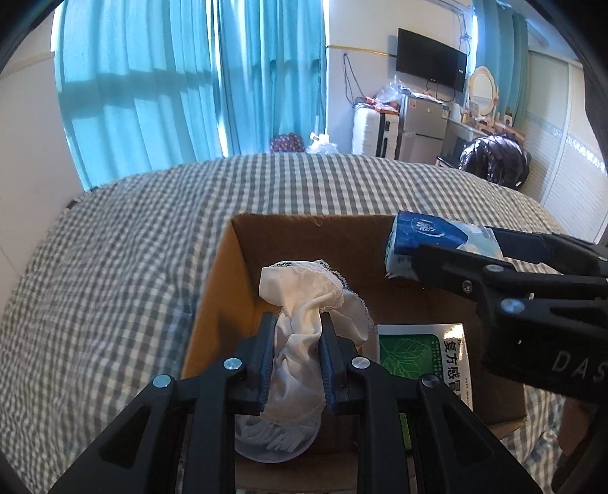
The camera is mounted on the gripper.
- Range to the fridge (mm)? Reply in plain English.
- The camera's distance to the fridge comes out to 1381 millimetres.
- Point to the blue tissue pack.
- (429, 235)
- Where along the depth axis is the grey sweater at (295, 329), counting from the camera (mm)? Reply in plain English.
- I can't see the grey sweater here.
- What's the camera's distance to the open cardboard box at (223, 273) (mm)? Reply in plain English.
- The open cardboard box at (223, 273) lies at roughly 169 millimetres from the camera.
